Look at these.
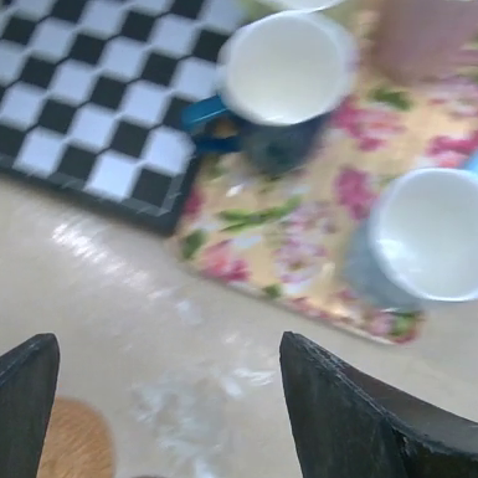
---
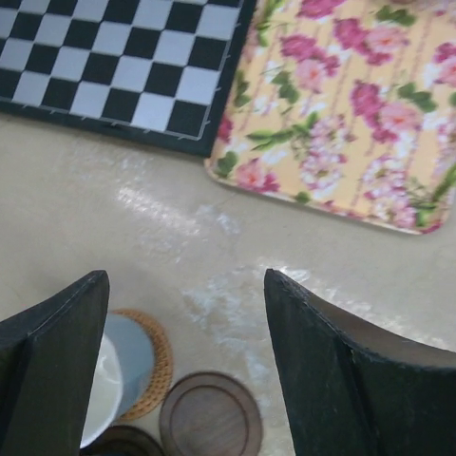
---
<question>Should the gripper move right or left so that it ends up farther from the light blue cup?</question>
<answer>right</answer>
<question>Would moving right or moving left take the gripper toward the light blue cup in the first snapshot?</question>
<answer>right</answer>
